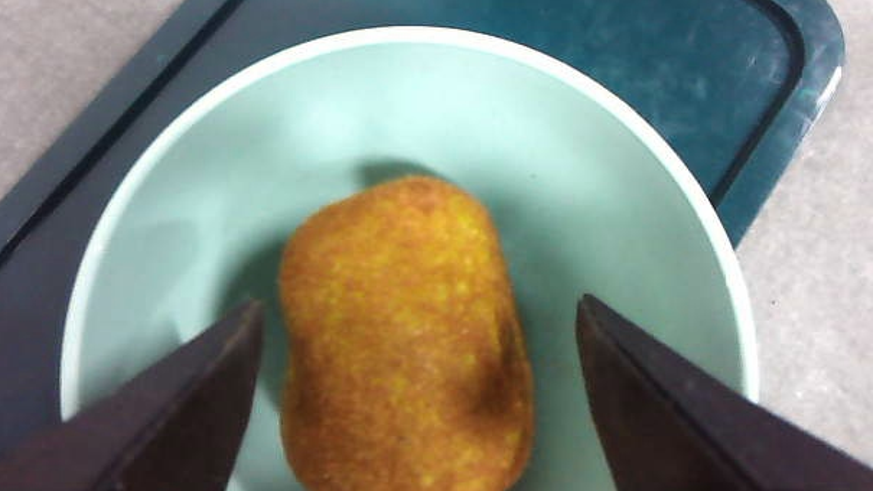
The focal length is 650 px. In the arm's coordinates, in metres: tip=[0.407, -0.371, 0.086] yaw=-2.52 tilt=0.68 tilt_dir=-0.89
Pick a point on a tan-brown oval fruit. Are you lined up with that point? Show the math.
Tan-brown oval fruit: pixel (404, 340)
Spot straight below the gripper: (428, 320)
Error right in the picture ≈ -0.004 m
Error up in the picture ≈ -0.004 m
Picture right, in the arm's axes = (cos(yaw), sin(yaw)) = (cos(-2.52), sin(-2.52)) = (-0.813, -0.582)
Picture up, in the arm's axes = (-sin(yaw), cos(yaw)) = (0.582, -0.813)
Move = error right × picture right + error up × picture up = -0.004 × (-0.813, -0.582) + (-0.004) × (0.582, -0.813) = (0.001, 0.006) m
Target = tip + move = (0.407, -0.371) + (0.001, 0.006) = (0.408, -0.365) m
Length of the move = √(0.001² + 0.006²) = 0.006 m
Lined up (within 0.02 m)? 0.006 < 0.02, so yes
